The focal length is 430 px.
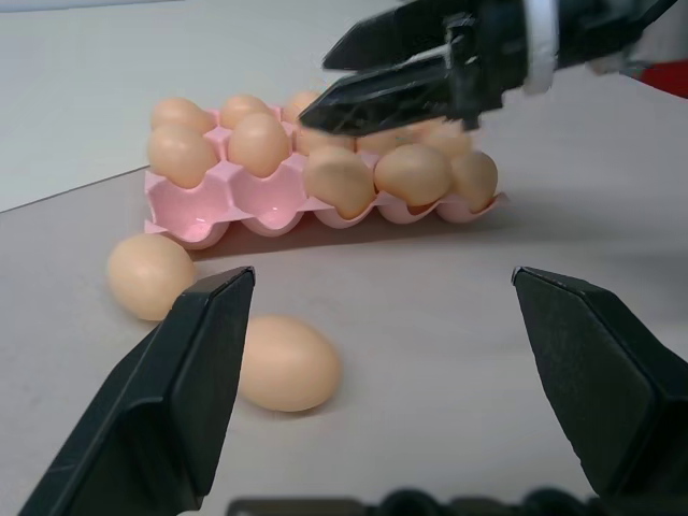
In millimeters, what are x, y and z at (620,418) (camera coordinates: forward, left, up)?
(66, -44, -25)

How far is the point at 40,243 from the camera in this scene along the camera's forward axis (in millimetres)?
243

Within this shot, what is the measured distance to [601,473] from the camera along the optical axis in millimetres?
71

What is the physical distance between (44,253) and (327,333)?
16.8 cm

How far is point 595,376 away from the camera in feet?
0.24

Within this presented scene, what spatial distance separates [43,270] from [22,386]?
2.86 inches

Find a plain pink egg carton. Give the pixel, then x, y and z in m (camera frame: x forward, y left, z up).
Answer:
[204,204], at (0.258, 0.085, 0.033)

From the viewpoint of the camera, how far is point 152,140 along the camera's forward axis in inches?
10.23

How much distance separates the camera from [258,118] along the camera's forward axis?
277 mm

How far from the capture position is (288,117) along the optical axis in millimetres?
312

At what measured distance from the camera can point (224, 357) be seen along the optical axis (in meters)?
0.08

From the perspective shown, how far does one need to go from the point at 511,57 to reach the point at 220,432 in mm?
172

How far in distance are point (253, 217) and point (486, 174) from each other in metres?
0.16

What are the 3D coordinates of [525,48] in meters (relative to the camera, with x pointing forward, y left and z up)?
(0.169, -0.073, 0.085)

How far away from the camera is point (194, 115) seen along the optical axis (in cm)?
29.5

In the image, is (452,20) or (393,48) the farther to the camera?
(393,48)

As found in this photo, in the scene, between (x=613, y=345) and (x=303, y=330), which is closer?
(x=613, y=345)

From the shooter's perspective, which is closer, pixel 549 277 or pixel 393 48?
pixel 549 277
